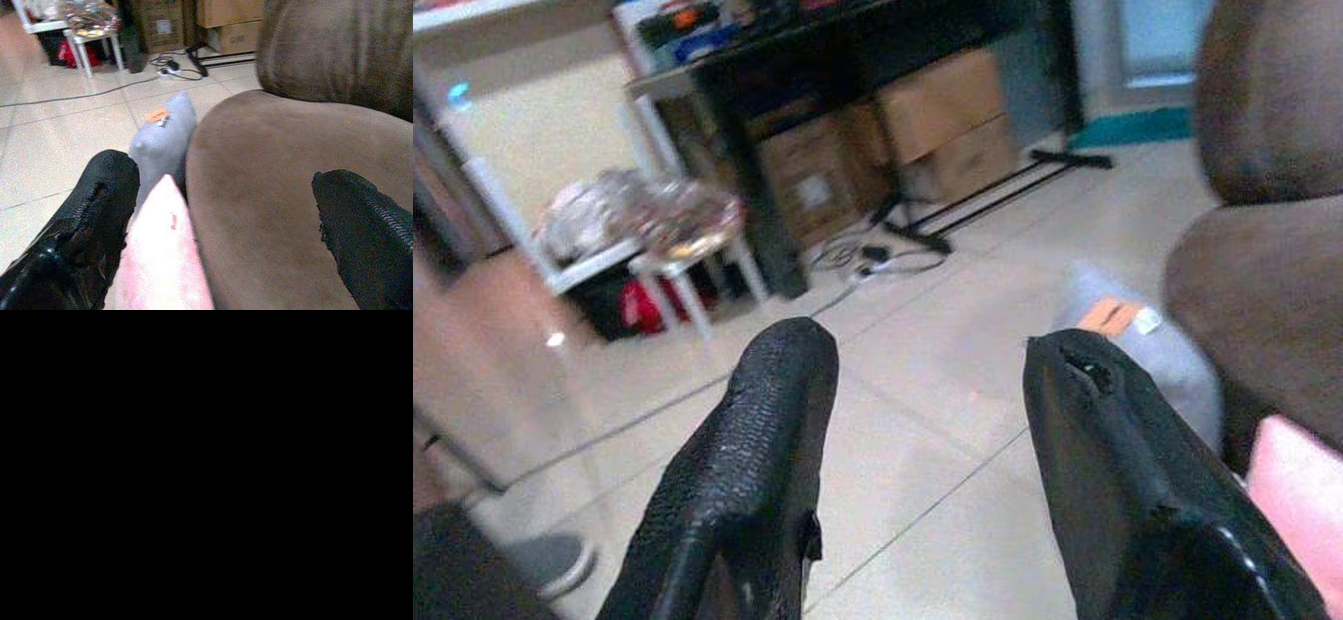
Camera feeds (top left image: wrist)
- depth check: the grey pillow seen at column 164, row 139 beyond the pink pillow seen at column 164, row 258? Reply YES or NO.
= YES
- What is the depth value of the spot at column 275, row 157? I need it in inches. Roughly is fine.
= 17
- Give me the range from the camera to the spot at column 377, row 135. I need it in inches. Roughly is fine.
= 19
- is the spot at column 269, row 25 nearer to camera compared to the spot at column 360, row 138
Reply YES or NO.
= NO
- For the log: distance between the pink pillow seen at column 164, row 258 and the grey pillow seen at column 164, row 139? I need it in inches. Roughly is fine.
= 9
